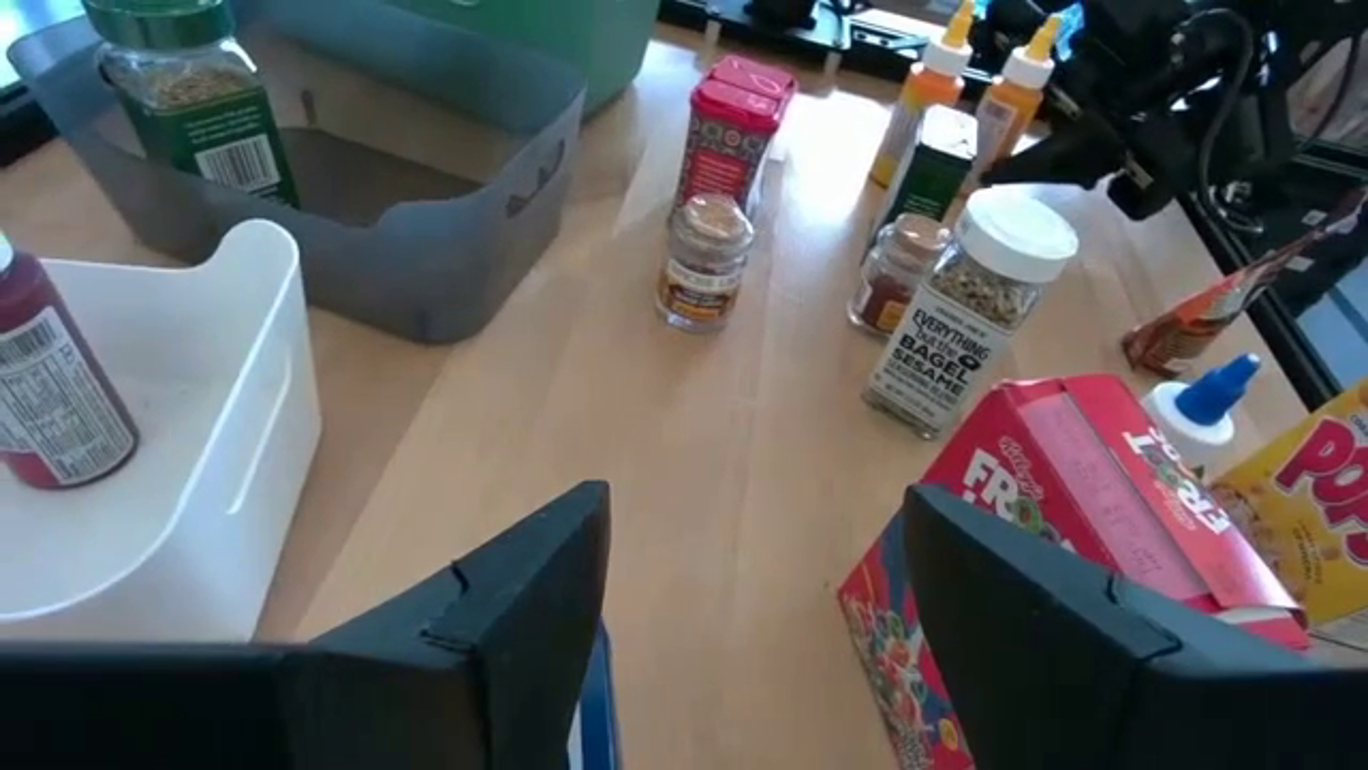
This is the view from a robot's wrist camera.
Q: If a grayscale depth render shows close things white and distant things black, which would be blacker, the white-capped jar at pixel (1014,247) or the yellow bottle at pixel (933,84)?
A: The yellow bottle
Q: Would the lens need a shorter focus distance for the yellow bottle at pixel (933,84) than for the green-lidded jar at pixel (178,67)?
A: No
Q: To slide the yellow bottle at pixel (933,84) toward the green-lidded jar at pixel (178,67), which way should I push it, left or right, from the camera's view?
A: Left
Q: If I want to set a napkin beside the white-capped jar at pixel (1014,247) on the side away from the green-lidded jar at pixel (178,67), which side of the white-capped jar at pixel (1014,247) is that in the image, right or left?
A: Right
